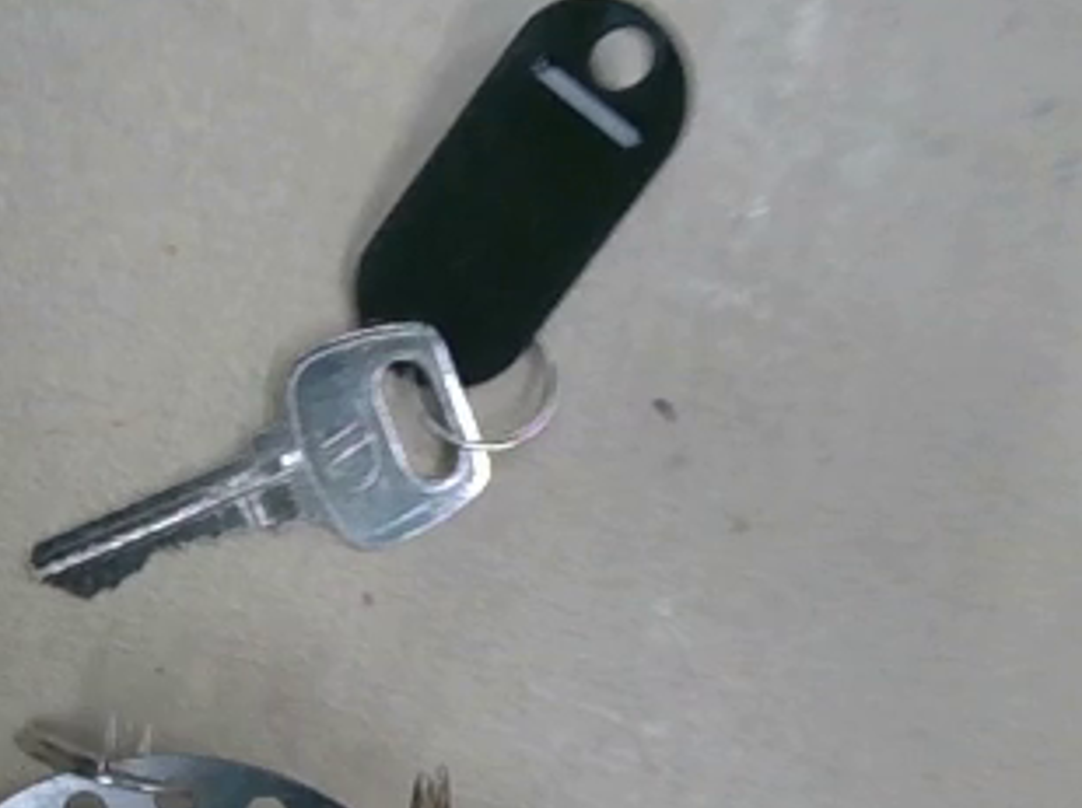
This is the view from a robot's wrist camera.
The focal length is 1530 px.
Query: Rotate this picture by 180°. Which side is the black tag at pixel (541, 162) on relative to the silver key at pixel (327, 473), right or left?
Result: left
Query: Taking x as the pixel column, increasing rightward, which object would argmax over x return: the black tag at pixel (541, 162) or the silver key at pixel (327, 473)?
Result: the black tag
